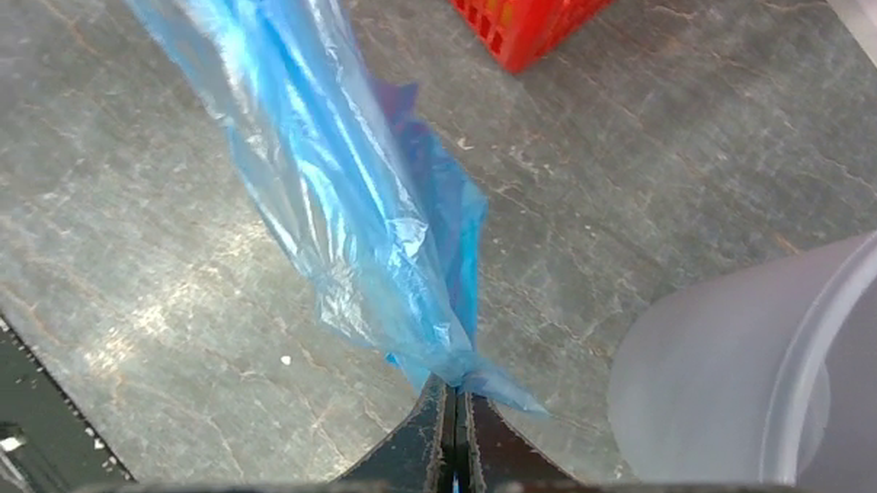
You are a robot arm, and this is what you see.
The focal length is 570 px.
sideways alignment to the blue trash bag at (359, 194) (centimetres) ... left by 2.2
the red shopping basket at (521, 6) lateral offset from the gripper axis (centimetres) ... right by 4.1
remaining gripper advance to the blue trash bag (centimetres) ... 2.7
